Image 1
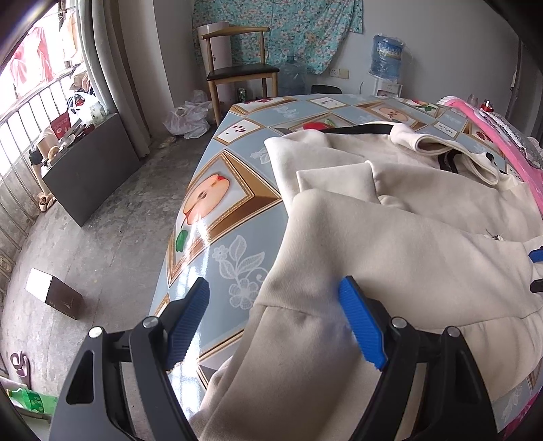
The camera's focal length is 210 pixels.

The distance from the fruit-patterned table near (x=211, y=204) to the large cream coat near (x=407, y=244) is 17.2 cm.
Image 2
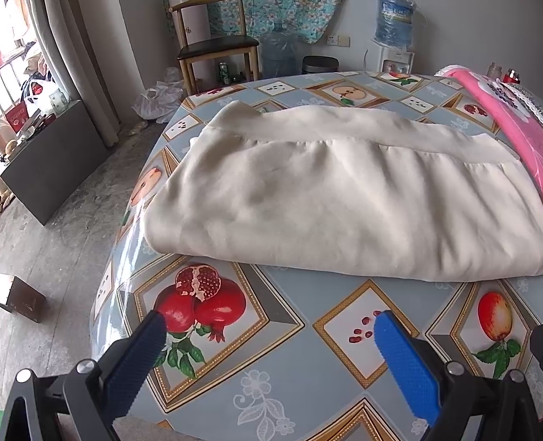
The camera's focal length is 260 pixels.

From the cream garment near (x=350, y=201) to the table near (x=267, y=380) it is 16.8 cm.
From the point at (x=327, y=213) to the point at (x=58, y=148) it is 131.7 cm.
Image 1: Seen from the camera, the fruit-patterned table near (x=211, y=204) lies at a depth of 19.6 cm.
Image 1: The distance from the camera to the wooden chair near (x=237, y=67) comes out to 99.7 cm.
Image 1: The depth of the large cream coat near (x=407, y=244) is 11.8 cm.
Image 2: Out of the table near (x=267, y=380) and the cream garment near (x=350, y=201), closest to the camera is the table.
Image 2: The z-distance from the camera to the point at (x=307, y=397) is 14.7 cm.
